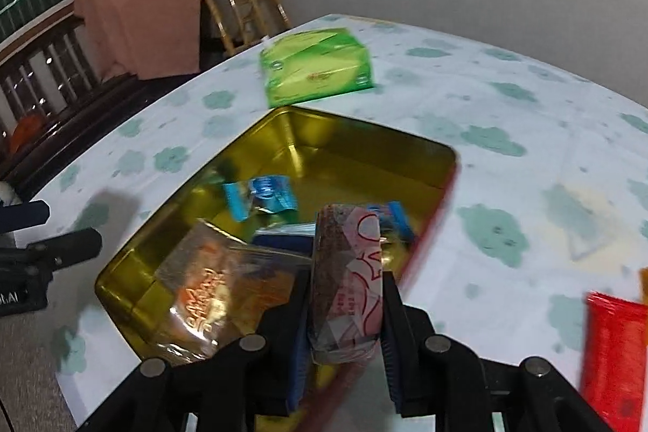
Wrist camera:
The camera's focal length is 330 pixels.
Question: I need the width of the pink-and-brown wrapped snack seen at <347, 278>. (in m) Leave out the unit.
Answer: 0.023

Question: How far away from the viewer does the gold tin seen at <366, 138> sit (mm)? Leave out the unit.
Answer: 277

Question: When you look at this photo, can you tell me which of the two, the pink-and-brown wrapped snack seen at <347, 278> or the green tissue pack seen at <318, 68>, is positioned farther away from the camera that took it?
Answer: green tissue pack

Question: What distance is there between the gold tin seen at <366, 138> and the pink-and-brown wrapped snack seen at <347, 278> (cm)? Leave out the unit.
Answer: 19.1

